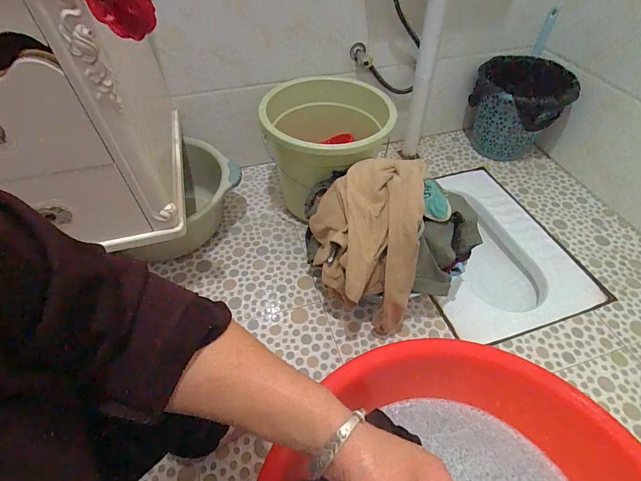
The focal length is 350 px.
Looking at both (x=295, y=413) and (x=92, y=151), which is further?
(x=92, y=151)

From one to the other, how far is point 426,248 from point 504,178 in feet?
1.957

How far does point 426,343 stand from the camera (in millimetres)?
572

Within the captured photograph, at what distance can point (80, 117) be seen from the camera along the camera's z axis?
0.479 m

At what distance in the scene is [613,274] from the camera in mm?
859

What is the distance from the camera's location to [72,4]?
1.265 ft

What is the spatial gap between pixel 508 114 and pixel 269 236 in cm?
79.2

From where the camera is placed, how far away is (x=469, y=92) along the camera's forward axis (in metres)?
1.138

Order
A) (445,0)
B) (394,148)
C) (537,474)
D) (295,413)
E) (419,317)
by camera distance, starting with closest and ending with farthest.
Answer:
1. (295,413)
2. (537,474)
3. (419,317)
4. (445,0)
5. (394,148)

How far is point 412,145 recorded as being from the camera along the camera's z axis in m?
1.217

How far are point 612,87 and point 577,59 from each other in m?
0.128

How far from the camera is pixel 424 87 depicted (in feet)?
3.553

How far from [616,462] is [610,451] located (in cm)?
1.4

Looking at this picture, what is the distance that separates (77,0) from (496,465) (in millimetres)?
852

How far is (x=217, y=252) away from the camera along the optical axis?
90.9 cm

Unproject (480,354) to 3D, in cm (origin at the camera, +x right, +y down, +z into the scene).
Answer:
(25.4, 18.1, 55.5)

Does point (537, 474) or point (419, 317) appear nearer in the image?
point (537, 474)

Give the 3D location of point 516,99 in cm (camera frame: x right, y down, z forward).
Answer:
(56.3, -40.4, 99.6)

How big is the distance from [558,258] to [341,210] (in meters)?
0.631

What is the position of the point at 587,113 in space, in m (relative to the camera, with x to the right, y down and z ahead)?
(0.773, -0.369, 1.003)

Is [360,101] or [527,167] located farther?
[527,167]

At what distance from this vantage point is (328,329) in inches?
30.69

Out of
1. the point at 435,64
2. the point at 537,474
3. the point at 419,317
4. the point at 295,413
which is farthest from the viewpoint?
the point at 435,64
